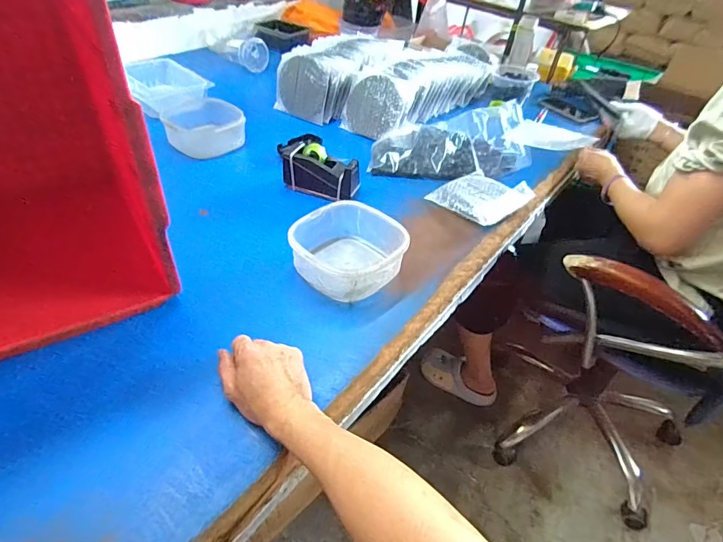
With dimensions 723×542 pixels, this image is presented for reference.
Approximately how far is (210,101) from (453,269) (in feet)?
2.39

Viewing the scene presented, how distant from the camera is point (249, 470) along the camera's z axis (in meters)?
0.45

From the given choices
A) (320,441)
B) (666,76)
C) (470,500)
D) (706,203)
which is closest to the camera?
(320,441)

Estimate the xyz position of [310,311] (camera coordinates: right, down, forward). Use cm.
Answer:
(-7.8, 6.2, 64.1)

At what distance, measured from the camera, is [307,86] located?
1.02 metres

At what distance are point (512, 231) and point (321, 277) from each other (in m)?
0.42

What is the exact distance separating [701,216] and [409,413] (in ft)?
2.92

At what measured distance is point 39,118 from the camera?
670mm

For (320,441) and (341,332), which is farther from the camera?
(341,332)

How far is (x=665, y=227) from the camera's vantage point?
745mm

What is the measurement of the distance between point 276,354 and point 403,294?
242mm

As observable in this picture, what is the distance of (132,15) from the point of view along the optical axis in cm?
113.8

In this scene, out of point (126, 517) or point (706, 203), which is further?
point (706, 203)

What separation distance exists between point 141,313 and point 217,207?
0.27 metres

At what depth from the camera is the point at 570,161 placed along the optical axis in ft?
3.30

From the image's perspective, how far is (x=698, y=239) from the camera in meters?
0.73

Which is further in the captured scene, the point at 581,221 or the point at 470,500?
the point at 581,221

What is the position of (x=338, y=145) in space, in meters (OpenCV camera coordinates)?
(-0.055, -0.300, 1.004)

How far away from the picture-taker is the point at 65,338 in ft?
1.82

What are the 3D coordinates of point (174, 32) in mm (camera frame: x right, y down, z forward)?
(-554, -709, 1247)

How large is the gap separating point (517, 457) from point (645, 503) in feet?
1.09

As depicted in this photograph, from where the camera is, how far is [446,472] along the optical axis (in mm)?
1175

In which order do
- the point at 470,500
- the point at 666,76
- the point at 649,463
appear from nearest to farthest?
the point at 470,500 < the point at 649,463 < the point at 666,76
